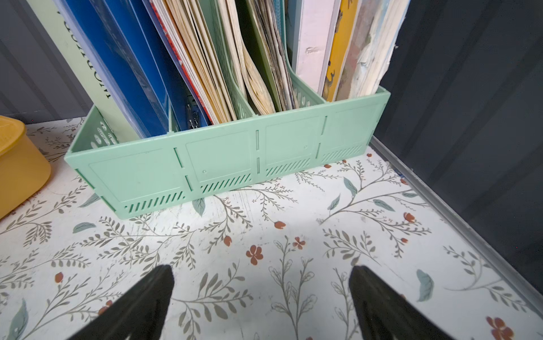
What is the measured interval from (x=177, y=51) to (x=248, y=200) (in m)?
0.16

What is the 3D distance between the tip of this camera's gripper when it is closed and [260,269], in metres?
0.10

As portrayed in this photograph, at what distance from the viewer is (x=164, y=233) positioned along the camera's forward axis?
0.678 ft

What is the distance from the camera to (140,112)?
188 mm

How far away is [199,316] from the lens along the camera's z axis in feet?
0.51

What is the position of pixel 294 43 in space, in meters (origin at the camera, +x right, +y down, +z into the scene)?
(0.040, -0.146, 0.242)

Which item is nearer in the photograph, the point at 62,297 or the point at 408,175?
the point at 62,297

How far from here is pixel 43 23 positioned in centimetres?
16.7

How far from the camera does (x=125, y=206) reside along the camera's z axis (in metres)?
0.21

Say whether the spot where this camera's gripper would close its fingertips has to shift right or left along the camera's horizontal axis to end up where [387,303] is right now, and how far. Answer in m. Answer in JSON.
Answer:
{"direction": "right", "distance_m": 0.044}

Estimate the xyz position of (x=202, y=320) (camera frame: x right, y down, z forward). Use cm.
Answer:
(-5.0, 11.7, 15.4)

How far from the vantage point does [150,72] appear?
0.598ft

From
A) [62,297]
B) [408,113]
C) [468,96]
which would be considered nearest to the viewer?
[62,297]

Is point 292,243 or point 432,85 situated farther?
point 432,85

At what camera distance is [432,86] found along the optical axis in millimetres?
263

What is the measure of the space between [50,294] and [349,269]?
270mm

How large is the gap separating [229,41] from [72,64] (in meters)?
0.16

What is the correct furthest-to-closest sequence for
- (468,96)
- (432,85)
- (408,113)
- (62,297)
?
1. (408,113)
2. (432,85)
3. (468,96)
4. (62,297)

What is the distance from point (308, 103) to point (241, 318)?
222mm

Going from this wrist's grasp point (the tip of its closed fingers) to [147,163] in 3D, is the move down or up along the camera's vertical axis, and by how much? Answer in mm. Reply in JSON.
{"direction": "up", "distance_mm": 54}

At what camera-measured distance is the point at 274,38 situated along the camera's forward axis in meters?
0.20

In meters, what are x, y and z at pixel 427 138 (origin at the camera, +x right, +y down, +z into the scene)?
(0.246, -0.040, 0.283)

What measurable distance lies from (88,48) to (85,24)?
1.5 centimetres

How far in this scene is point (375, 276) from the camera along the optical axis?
0.08 meters

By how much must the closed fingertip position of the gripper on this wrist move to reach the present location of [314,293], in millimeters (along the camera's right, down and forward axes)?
(45, 54, 72)

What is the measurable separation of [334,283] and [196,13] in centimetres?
25.8

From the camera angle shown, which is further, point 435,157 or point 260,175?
point 435,157
